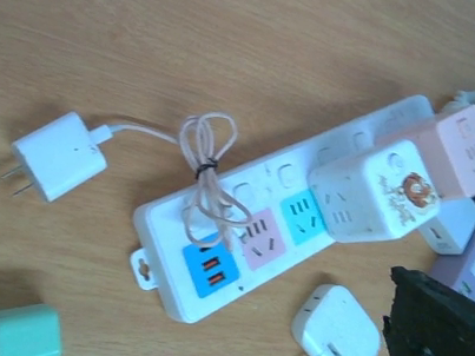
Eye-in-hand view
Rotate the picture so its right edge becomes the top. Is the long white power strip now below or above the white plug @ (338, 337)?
Below
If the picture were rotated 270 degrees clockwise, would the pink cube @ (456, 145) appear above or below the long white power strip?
Above
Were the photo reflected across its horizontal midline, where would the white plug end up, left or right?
Right
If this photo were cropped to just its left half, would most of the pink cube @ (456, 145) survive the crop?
No
